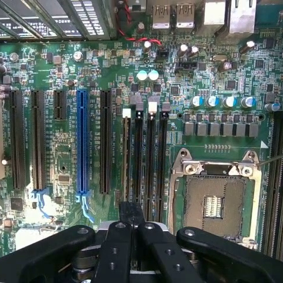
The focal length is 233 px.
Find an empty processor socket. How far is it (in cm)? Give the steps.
Pixel: (214, 203)
Edge pixels: (186, 204), (242, 207)
Span in the image = sqrt((242 - 186)^2 + (207 - 204)^2) = 56 px
Physical span: about 4.8 cm
Distance from the camera = focal length * physical span / span in the image = 233 * 4.8 / 56 = 20.0 cm
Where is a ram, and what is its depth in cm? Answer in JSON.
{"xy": [126, 159], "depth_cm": 20.4}
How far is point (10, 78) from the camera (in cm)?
20.5
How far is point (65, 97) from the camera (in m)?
0.202
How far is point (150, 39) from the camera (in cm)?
17.2
